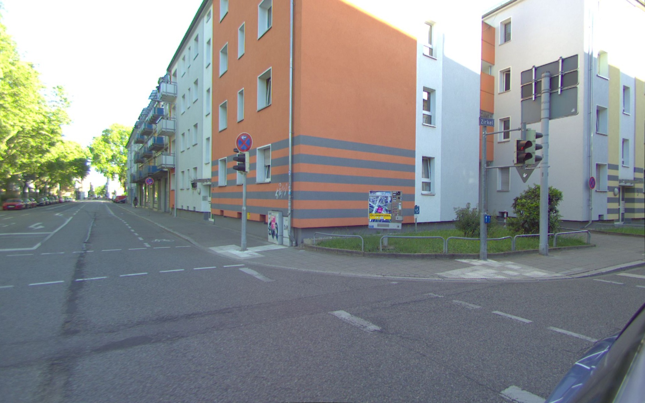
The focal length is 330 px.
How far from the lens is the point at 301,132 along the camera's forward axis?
412 inches

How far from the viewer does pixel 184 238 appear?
13138mm

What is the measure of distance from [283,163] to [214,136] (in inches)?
330

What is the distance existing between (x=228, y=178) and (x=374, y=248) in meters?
9.23

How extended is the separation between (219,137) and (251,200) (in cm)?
539

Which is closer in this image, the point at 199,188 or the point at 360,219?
the point at 360,219

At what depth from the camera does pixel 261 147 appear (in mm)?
13288

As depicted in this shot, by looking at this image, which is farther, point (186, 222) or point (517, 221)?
point (186, 222)

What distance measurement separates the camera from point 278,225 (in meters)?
11.3

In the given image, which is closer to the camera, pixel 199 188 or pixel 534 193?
pixel 534 193

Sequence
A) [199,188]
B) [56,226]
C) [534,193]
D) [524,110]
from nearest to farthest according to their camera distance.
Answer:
[524,110] → [534,193] → [56,226] → [199,188]

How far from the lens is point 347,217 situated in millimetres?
11484

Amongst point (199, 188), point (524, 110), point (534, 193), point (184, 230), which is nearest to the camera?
point (524, 110)

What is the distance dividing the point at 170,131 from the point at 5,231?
15.0 meters

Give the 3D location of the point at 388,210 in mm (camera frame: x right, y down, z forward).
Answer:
(1927, 324, 9093)

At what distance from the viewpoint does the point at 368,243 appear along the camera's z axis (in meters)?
9.39

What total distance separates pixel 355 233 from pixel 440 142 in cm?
595

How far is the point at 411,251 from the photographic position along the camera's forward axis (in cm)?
890

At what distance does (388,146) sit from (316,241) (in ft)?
15.3

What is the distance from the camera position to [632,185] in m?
18.7

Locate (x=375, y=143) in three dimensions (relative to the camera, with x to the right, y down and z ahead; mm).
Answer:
(2070, -1881, 12135)

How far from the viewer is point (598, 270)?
7714 millimetres

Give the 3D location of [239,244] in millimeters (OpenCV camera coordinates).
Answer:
(-2643, 1511, 11141)
